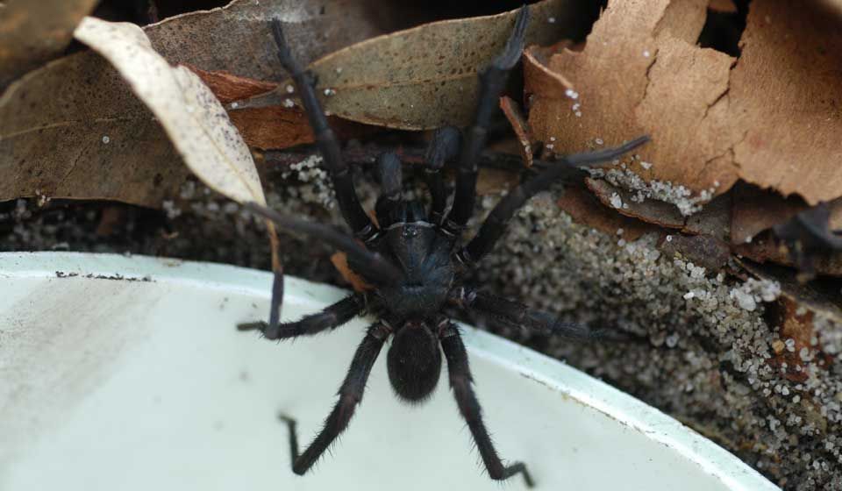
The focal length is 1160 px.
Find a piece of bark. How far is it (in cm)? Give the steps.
Location: (635, 207)
Edge pixels: (585, 184), (683, 224)
Size in pixels = sqrt((683 - 585)**2 + (224 - 184)**2) = 106 px
Actual size ~ 1.3 cm
Depth = focal length * actual size / size in pixels = 1160 * 1.3 / 106 = 14.2 cm
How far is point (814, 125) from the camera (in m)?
0.133
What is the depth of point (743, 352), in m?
0.147
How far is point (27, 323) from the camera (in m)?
0.143
